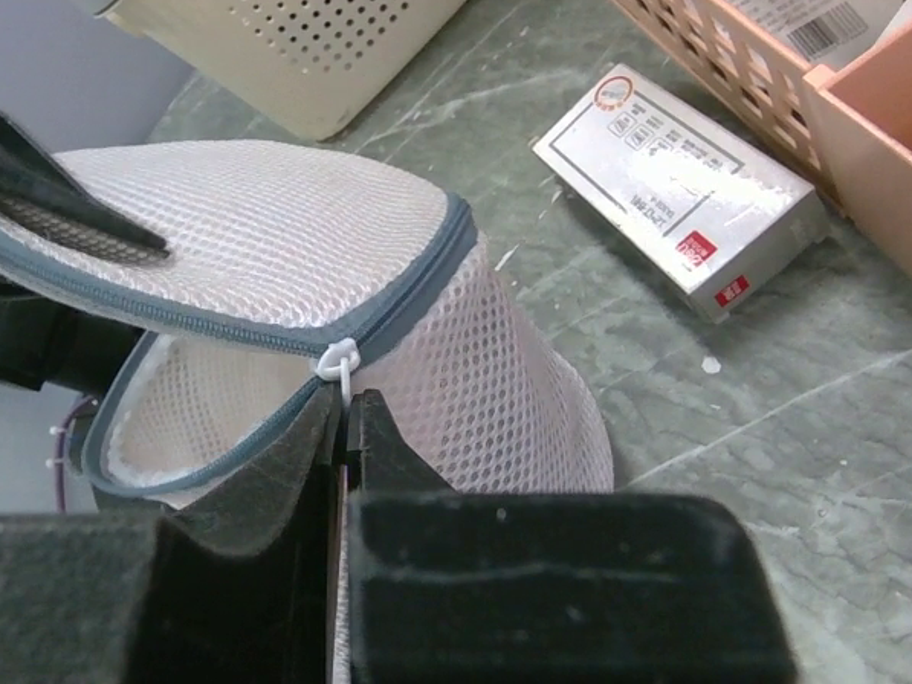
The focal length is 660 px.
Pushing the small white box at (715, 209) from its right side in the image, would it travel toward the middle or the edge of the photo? the middle
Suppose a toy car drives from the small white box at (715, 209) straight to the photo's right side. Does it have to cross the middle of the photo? no
